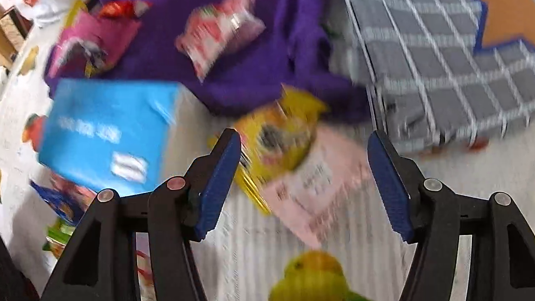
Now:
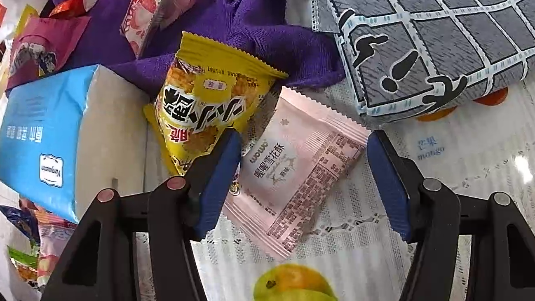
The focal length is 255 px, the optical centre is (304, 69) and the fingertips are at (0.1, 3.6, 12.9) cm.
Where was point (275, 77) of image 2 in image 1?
[321, 112]
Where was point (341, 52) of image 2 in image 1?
[370, 100]
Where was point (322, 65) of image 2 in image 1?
[355, 108]
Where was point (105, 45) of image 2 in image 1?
[162, 56]
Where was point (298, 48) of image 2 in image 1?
[343, 96]
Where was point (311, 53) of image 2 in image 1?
[351, 100]
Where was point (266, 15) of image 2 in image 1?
[319, 65]
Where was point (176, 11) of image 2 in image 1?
[236, 43]
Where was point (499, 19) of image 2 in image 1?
[491, 84]
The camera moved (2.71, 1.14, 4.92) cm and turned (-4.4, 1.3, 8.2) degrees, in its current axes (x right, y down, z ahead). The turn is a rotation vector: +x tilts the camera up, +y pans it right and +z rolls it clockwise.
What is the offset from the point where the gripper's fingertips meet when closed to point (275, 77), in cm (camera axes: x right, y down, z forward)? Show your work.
Match in image 1: (321, 112)
Lens distortion: small
With the camera's turn undone = (321, 112) rotated by (4.4, -1.3, -8.2) degrees = (320, 90)
Shift in x = 320 - 275 = 45 px
Pixels from centre = 320 - 304 = 16 px
Depth = (focal length · move right - pixels from centre · move ahead) / shift = (255 · 2.71 - 16 · 4.92) / 45 = (691.05 - 78.72) / 45 = 612.33 / 45 = 13.6 cm
Right of the camera = (x - centre x) · depth / focal length = (275 - 304) · 13.6 / 255 = -1.5 cm
Down from the camera = (y - centre y) · depth / focal length = (77 - 69) · 13.6 / 255 = 0.4 cm
Offset = (right, down, depth) - fingertips = (-1.5, 0.4, 13.6) - (0.1, 3.6, 12.9) = (-1.6, -3.2, 0.7) cm
Is that point where the fingertips would close? no
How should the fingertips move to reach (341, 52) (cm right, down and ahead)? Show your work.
Match in image 1: (370, 100)
Lens distortion: small
With the camera's turn undone = (370, 100) rotated by (4.4, -1.3, -8.2) degrees = (366, 71)
Shift in x = 366 - 341 = 25 px
Pixels from centre = 366 - 304 = 62 px
Depth = (focal length · move right - pixels from centre · move ahead) / shift = (255 · 2.71 - 62 · 4.92) / 25 = (691.05 - 305.04) / 25 = 386.01 / 25 = 15.4 cm
Right of the camera = (x - centre x) · depth / focal length = (341 - 304) · 15.4 / 255 = 2.2 cm
Down from the camera = (y - centre y) · depth / focal length = (52 - 69) · 15.4 / 255 = -1.0 cm
Offset = (right, down, depth) - fingertips = (2.2, -1.0, 15.4) - (0.1, 3.6, 12.9) = (2.1, -4.6, 2.5) cm
Is that point where the fingertips would close? no
